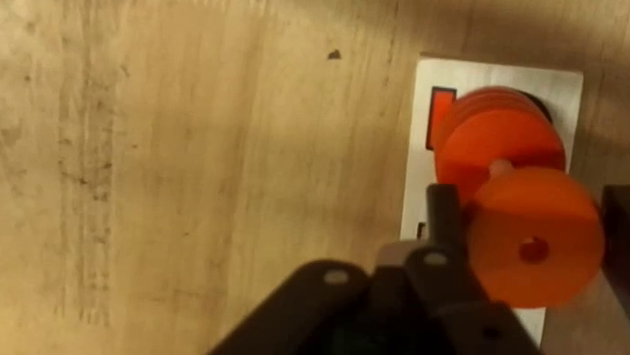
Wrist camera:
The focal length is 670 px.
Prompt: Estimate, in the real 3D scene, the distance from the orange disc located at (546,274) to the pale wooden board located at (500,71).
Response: About 8.0 centimetres

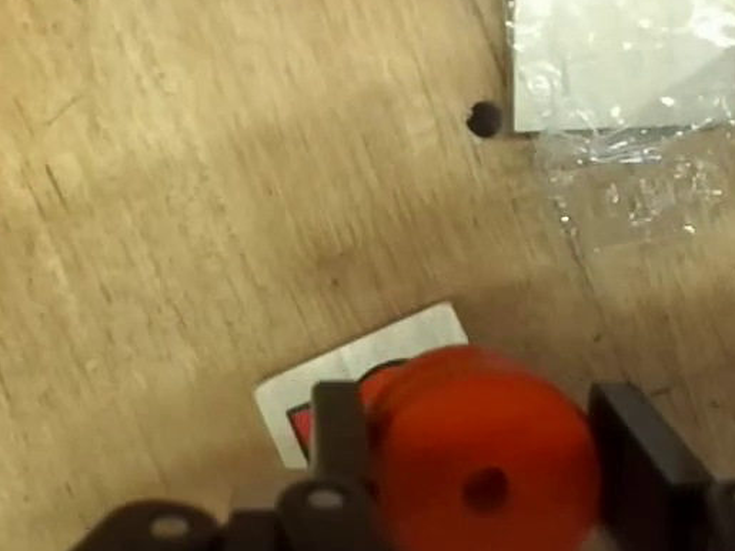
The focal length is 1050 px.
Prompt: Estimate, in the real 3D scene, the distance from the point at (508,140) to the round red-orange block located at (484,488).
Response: About 12.1 centimetres

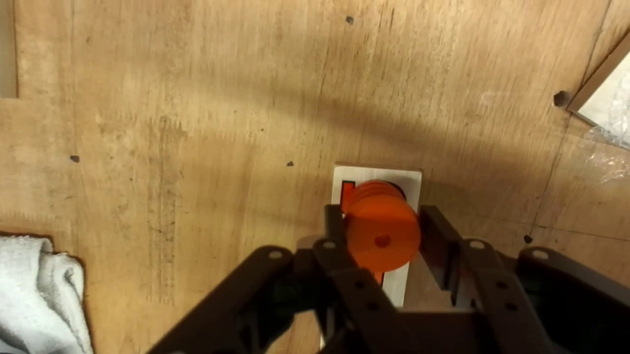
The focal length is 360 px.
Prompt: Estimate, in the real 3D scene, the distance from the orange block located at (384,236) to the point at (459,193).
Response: About 9.2 centimetres

